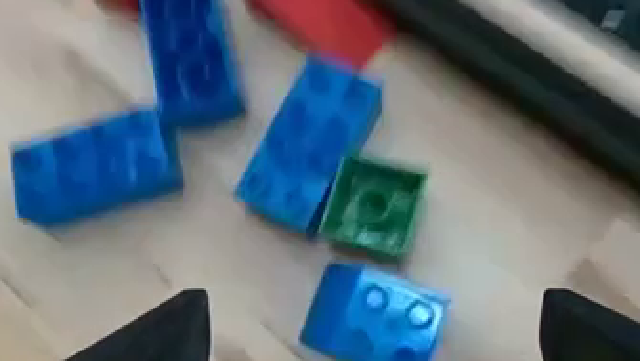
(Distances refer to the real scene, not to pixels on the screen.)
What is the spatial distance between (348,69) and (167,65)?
7.3 cm

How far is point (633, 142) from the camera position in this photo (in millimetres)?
220

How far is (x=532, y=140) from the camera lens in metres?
0.238

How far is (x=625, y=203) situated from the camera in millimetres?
226

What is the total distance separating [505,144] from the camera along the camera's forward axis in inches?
9.41

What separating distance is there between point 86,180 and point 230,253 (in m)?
0.062

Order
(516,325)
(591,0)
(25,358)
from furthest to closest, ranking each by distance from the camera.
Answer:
(591,0) > (25,358) > (516,325)

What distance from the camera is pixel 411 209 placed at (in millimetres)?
214

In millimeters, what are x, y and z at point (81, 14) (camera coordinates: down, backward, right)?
(-76, -284, -109)

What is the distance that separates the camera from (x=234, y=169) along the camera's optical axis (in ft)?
0.824

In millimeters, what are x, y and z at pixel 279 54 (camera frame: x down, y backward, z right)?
(-53, -264, -17)

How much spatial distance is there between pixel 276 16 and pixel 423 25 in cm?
6.0

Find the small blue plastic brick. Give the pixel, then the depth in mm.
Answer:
[375,321], 206 mm

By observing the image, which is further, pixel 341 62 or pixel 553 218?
pixel 341 62

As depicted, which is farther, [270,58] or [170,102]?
[270,58]

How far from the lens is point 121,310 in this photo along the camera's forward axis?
240mm

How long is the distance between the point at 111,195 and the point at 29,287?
0.174 feet

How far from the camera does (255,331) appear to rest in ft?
0.755
